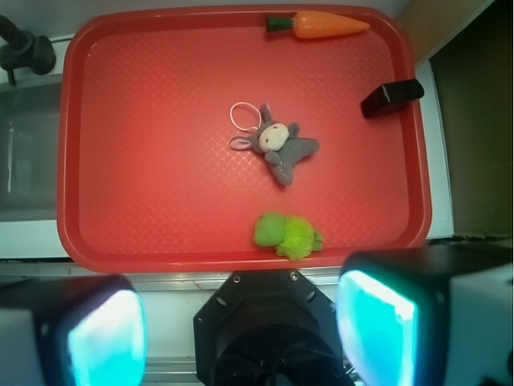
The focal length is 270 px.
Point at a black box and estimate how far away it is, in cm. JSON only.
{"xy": [391, 98], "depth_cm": 26.8}
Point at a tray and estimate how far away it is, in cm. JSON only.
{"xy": [161, 161], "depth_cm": 30.0}
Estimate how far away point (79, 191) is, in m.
0.295
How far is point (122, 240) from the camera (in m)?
0.291
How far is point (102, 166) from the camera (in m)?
0.298
